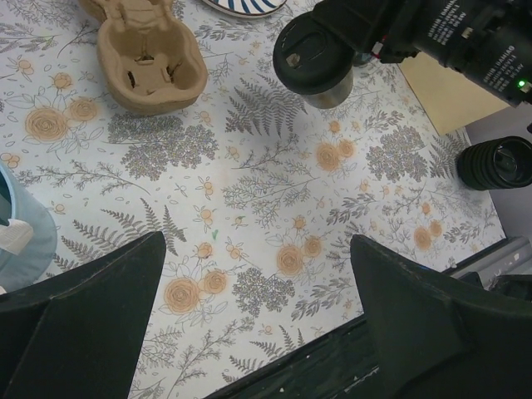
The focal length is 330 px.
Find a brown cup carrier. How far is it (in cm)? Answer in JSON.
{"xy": [150, 58], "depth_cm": 39.0}
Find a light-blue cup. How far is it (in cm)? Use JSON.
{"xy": [21, 269], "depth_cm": 25.5}
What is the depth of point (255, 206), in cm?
43.3
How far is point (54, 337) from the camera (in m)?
0.071
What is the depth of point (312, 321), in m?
0.433
